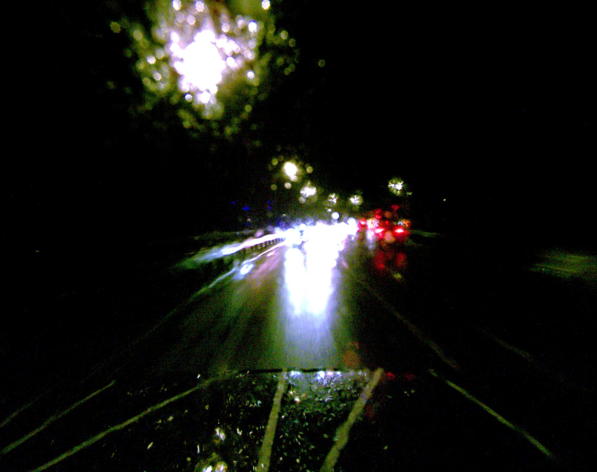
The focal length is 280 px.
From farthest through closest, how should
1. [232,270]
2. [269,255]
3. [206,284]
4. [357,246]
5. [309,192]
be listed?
[309,192]
[357,246]
[269,255]
[232,270]
[206,284]

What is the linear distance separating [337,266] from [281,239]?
15163 millimetres

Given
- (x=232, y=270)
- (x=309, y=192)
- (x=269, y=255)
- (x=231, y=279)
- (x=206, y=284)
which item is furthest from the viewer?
(x=309, y=192)

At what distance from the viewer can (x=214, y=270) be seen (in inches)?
378

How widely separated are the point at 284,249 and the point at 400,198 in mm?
57825

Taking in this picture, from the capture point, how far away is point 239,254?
1345cm

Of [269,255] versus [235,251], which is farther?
[269,255]

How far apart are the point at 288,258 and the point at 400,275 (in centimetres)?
602

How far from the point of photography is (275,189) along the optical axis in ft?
122

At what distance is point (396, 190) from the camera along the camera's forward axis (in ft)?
194

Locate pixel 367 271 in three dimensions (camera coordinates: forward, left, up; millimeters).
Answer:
(9373, -2243, -1131)

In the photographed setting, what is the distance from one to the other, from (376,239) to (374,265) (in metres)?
6.25

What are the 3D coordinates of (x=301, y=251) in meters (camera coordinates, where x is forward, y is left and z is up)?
(16.23, -0.17, -0.88)

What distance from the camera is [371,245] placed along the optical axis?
1900cm

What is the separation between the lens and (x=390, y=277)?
329 inches

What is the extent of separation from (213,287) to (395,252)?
1164cm

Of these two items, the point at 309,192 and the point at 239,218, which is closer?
the point at 239,218

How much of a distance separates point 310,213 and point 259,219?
17.8 meters

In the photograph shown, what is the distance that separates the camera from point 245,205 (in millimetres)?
37031

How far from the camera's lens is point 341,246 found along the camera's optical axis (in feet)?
62.4

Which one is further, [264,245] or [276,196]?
[276,196]

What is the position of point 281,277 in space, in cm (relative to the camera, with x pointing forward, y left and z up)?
(871, 52, -126)

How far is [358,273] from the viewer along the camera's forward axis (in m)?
9.06
